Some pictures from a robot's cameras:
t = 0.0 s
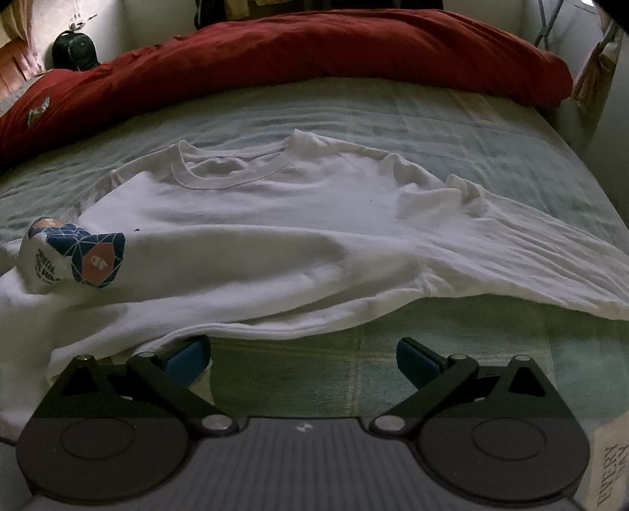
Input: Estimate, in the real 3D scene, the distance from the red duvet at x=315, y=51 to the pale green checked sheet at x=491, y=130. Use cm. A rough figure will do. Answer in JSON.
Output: {"estimate_cm": 34}
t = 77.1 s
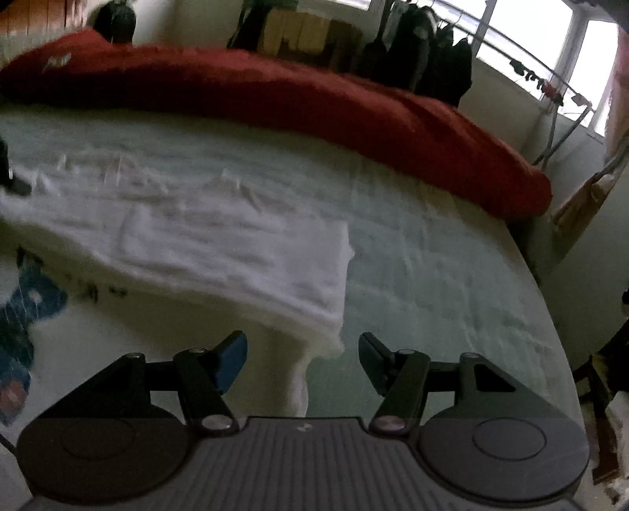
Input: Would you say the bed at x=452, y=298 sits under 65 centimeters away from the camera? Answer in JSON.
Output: {"estimate": true}
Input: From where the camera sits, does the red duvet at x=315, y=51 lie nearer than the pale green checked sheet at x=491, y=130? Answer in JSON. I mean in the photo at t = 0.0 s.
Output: {"estimate": false}
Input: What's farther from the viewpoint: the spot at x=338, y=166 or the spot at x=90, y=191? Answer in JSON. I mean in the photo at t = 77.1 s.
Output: {"estimate": "spot at x=338, y=166"}
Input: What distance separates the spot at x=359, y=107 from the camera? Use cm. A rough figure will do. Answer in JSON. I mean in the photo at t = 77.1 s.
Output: {"estimate_cm": 50}
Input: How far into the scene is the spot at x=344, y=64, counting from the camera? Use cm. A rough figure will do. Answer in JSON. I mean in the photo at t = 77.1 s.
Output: {"estimate_cm": 135}
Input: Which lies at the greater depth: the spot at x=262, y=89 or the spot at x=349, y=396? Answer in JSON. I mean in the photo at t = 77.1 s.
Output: {"estimate": "spot at x=262, y=89"}
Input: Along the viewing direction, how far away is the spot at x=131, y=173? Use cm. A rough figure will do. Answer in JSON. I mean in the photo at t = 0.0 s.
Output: {"estimate_cm": 33}
